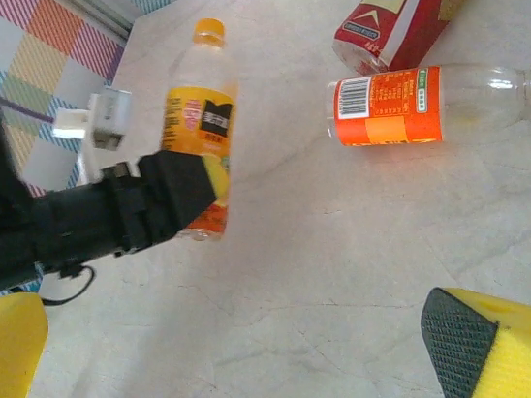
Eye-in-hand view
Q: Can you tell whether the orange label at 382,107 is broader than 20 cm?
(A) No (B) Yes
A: (A)
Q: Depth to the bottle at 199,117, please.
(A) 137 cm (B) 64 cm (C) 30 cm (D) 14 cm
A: (C)
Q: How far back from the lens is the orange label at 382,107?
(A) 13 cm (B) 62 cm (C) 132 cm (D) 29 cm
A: (D)
